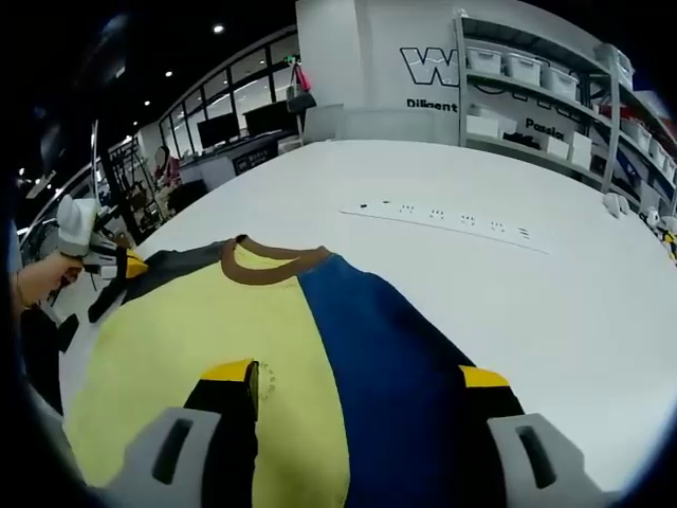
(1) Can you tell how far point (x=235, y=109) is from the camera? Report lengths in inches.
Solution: 113.5
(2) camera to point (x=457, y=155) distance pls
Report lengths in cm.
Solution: 55.5
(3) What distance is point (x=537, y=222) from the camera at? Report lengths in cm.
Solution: 24.8
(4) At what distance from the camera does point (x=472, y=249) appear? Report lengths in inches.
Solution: 8.5
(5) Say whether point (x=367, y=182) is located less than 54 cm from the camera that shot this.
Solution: yes
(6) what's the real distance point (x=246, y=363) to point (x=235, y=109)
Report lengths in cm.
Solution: 444.6
